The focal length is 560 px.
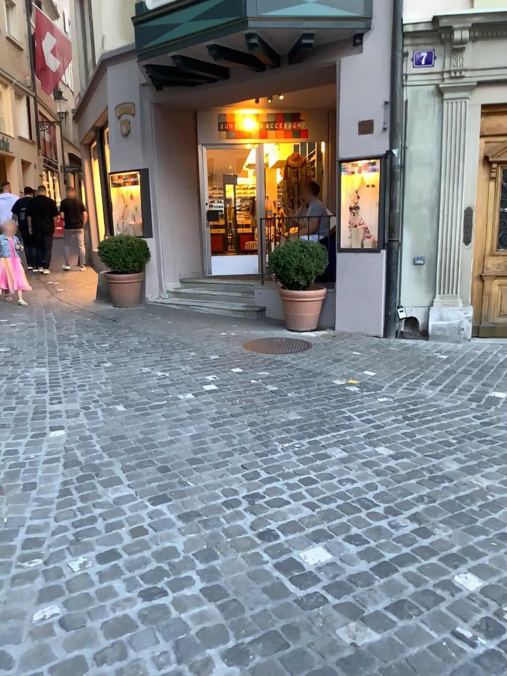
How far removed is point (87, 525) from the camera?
2.40 metres

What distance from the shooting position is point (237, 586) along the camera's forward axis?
1.99 metres

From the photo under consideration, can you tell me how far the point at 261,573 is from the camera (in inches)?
81.5

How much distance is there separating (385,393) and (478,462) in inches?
50.2

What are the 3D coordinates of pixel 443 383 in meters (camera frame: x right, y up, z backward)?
(1.57, -0.43, -4.62)

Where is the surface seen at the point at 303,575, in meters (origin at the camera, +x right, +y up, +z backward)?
(0.19, -0.90, -2.06)

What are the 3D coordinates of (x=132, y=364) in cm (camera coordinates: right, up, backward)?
(-106, -30, -497)

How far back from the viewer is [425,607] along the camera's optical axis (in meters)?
1.89

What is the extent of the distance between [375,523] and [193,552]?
800 mm

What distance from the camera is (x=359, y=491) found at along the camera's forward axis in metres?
2.73

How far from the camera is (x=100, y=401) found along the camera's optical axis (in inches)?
158

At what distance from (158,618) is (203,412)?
2034mm

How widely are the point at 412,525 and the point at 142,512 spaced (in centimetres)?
118

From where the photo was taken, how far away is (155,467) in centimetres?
298

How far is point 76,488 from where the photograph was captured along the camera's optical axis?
2.74 meters

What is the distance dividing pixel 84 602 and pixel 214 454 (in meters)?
1.31

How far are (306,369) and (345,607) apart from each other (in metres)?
3.13

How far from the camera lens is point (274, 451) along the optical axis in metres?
3.21
